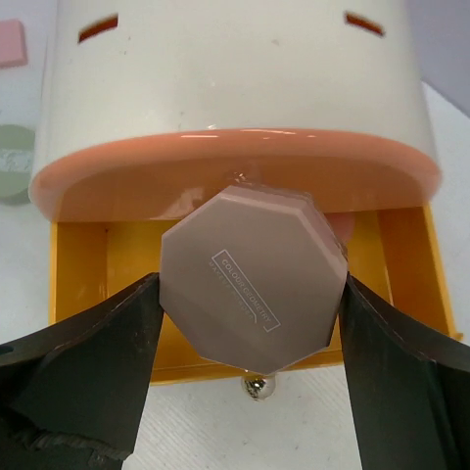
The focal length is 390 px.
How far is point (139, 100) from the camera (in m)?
0.140
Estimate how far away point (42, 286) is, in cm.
37.0
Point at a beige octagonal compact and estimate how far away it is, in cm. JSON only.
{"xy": [249, 269], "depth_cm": 13.0}
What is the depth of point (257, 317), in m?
0.136
